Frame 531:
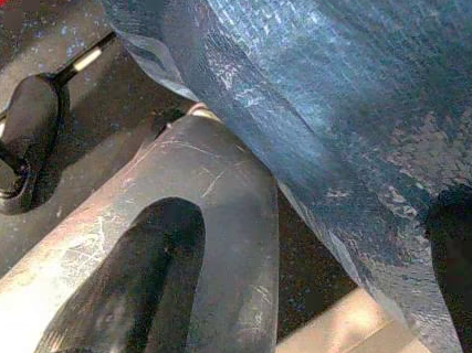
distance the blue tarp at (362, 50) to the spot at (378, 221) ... 5.7 cm
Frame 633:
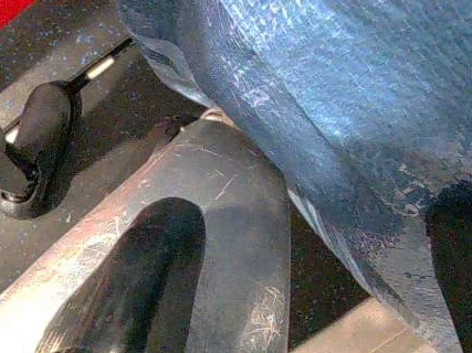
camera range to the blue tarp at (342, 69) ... 8.9 cm
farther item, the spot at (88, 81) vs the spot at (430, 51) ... the spot at (88, 81)
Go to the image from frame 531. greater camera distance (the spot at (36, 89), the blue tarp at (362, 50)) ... the spot at (36, 89)
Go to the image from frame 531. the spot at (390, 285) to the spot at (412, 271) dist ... 1.9 cm
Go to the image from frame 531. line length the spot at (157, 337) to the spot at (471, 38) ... 6.2 cm
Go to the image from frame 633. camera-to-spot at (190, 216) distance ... 9.1 cm
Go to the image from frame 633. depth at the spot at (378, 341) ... 61.0 cm
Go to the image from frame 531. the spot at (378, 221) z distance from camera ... 11.9 cm
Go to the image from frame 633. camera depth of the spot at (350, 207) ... 13.5 cm
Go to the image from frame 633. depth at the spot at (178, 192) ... 14.4 cm
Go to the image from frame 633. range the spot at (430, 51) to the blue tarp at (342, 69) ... 2.1 cm
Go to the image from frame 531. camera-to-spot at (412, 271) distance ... 12.6 cm
